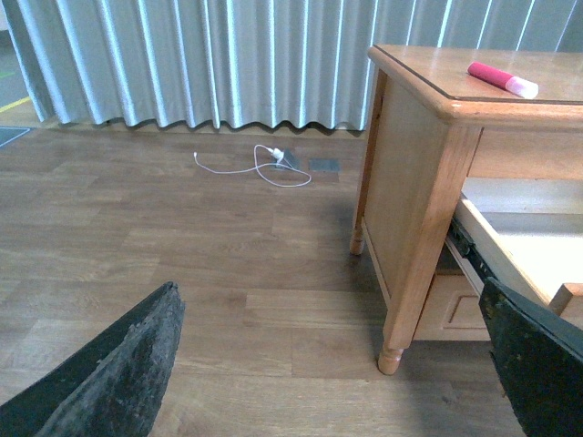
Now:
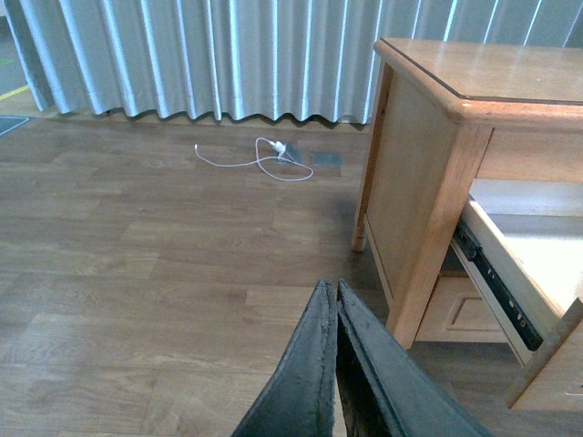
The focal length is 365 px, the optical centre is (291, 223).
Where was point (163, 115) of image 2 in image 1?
[162, 124]
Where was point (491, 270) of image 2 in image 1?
[483, 264]
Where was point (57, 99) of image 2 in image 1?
[58, 110]
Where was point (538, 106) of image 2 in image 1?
[525, 105]
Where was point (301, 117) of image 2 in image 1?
[299, 125]
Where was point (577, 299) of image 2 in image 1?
[563, 286]
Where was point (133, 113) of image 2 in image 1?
[133, 122]
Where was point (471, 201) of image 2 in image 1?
[463, 199]
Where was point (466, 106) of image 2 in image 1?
[456, 107]
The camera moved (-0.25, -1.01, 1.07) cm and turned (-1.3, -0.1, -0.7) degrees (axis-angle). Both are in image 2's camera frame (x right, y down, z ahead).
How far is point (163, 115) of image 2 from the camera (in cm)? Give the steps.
In image 1: (162, 124)
Lens distortion: small
Without the rotation = (162, 124) rotated by (1.3, 0.1, 0.7) degrees = (163, 114)
Shift in y = 114 - 115 = -1 px, too small to triangulate
Estimated depth: about 163.8 cm
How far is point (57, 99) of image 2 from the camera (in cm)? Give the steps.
In image 1: (58, 110)
Lens distortion: small
Without the rotation = (58, 110) rotated by (1.3, 0.1, 0.7) degrees = (59, 98)
Shift in x = 59 - 57 = 2 px, too small to triangulate
Estimated depth: about 160.6 cm
